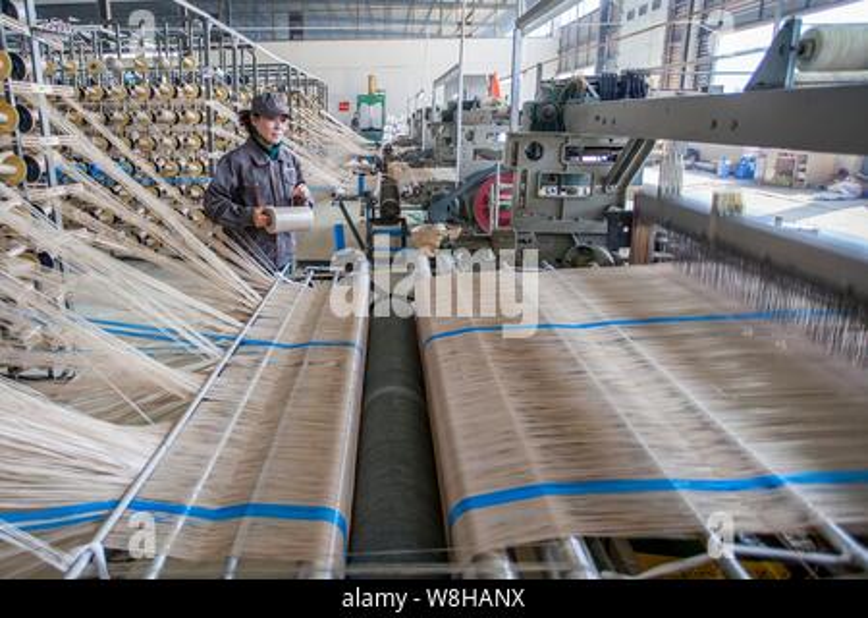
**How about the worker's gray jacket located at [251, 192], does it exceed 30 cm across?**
yes

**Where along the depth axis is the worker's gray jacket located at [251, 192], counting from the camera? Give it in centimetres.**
The worker's gray jacket located at [251, 192] appears at a camera distance of 427.1 cm.

